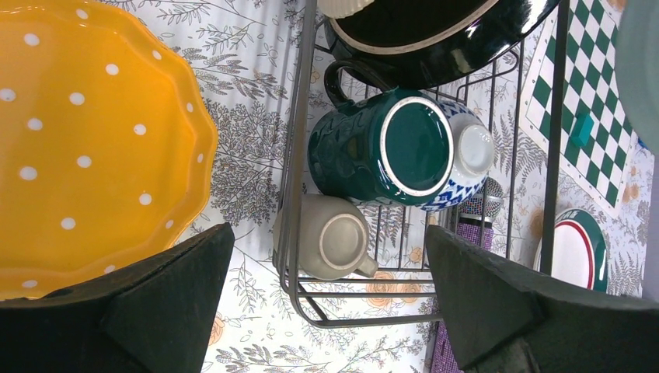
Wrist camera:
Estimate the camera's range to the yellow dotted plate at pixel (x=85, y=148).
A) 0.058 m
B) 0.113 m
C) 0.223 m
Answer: C
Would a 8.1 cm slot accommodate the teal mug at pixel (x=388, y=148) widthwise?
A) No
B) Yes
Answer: A
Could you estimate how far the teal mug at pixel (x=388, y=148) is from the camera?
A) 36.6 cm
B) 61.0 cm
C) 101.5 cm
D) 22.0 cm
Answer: D
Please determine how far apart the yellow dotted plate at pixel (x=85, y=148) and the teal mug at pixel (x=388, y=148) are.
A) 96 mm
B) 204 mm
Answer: B
